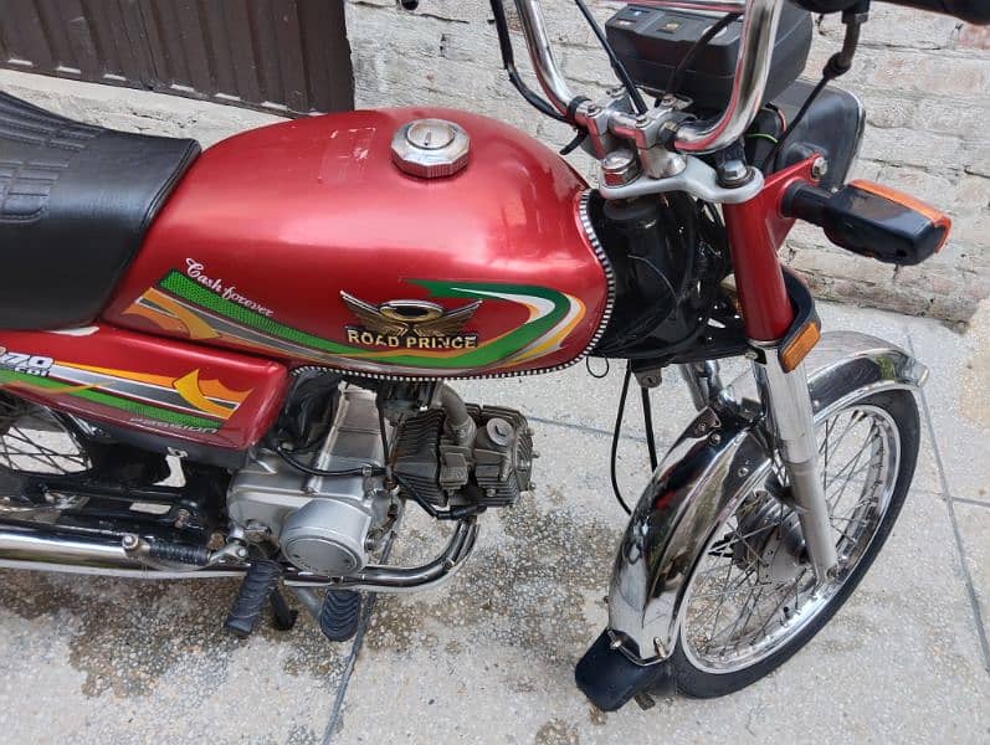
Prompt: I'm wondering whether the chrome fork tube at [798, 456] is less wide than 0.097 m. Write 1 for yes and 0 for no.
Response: 1

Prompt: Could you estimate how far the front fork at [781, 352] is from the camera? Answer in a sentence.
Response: The front fork at [781, 352] lies at roughly 1.33 m from the camera.

